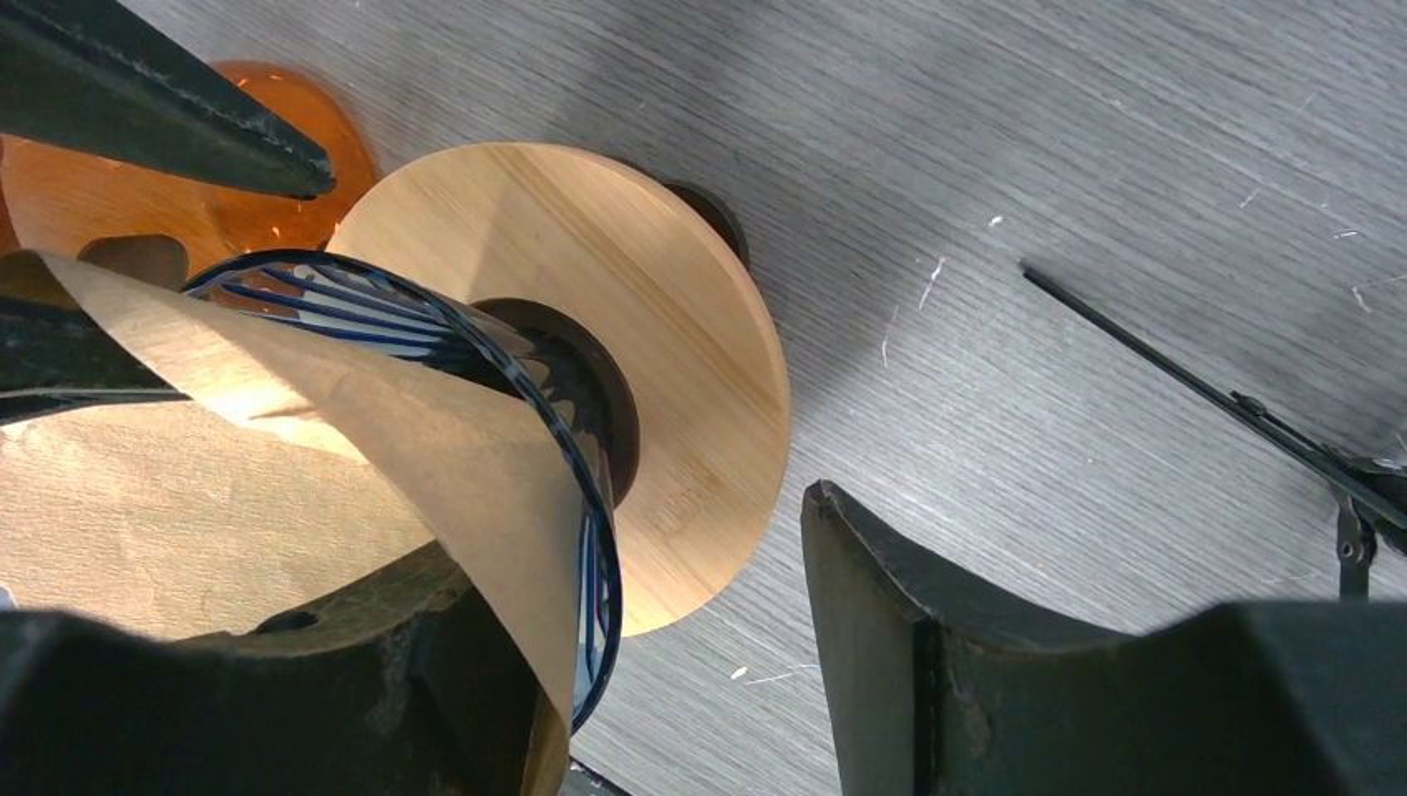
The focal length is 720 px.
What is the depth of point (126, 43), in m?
0.087
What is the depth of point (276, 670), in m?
0.048
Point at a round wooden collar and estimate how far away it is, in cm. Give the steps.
Position in the image: (535, 223)
Edge pixels: (452, 149), (757, 544)
Size in pixels = √((757 - 452)² + (544 - 149)²) = 499 px
Physical size ≈ 10.6 cm
Distance = focal length · physical size / size in pixels = 720 · 10.6 / 499 = 15.3 cm
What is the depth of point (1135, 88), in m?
0.189
